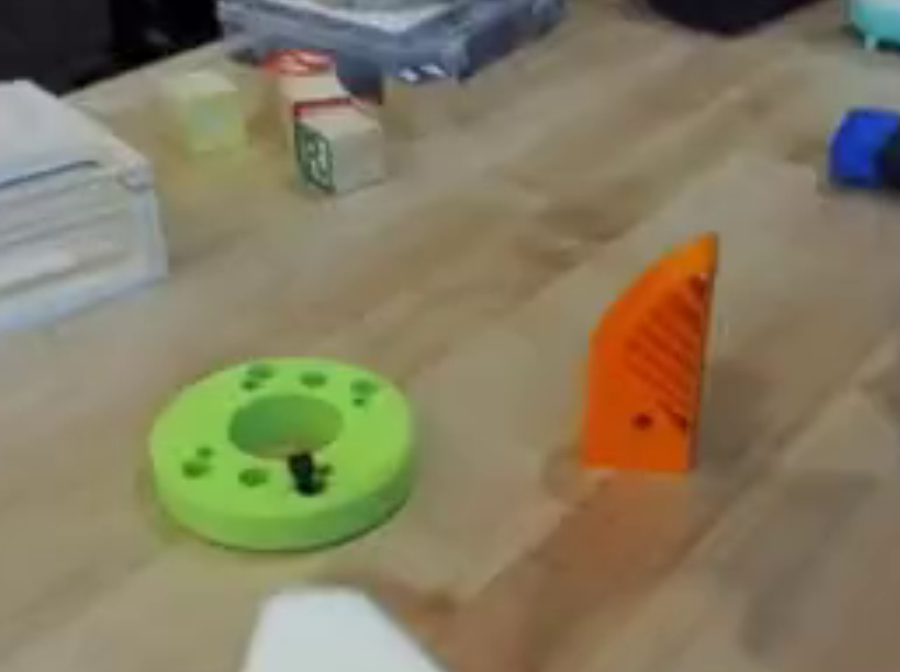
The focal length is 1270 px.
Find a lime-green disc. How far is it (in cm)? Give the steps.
Location: (278, 414)
Endpoints: (152, 453), (411, 453)
Apparent size = 411 - 152 = 259 px
Physical size ≈ 8.4 cm
Depth = focal length * physical size / apparent size = 1270 * 8.4 / 259 = 41.2 cm
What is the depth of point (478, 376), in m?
0.50
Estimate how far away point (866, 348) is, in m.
0.53
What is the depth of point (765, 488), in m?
0.45
